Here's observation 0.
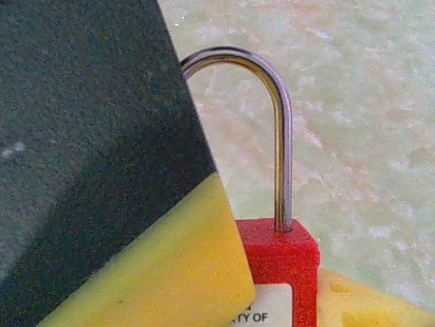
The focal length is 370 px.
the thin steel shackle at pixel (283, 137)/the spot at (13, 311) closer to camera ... The spot at (13, 311)
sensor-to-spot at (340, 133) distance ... 28.4 cm
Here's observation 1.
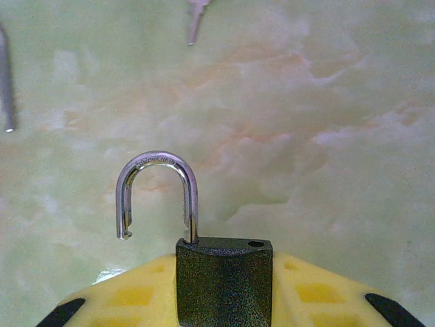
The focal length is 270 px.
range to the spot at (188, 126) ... 11.6 cm
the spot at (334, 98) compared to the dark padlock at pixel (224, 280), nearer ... The dark padlock at pixel (224, 280)
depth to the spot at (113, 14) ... 12.1 cm
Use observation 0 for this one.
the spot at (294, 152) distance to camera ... 28.2 cm
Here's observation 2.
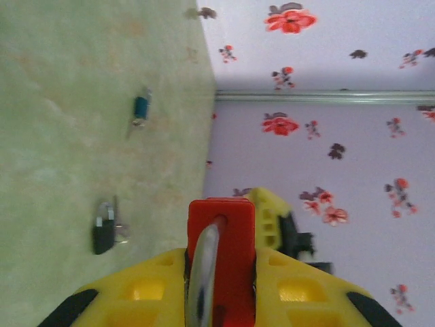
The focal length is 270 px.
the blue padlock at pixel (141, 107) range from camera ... 34.9 cm
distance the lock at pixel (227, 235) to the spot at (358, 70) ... 83.8 cm
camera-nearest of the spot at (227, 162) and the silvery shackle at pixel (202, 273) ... The silvery shackle at pixel (202, 273)
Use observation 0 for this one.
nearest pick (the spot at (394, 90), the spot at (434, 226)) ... The spot at (434, 226)
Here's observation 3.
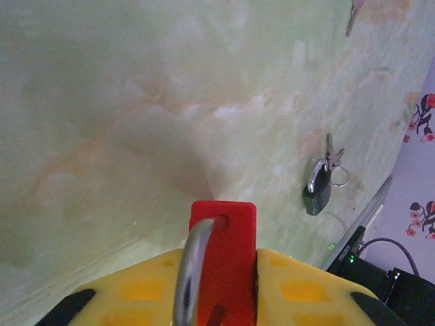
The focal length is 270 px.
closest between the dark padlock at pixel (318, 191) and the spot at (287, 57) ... The spot at (287, 57)
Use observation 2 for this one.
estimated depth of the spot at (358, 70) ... 75.9 cm
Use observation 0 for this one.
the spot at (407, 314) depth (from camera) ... 6.9 cm
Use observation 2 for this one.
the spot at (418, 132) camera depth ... 79.3 cm
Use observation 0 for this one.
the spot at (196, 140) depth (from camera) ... 4.6 cm
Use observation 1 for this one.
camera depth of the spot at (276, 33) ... 11.0 cm
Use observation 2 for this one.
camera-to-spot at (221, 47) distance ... 73.5 cm
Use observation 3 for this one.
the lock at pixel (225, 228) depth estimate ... 8.3 cm
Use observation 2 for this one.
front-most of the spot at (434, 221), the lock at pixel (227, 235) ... The lock at pixel (227, 235)
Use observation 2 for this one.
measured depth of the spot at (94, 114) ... 26.7 cm
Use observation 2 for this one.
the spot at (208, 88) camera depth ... 77.6 cm
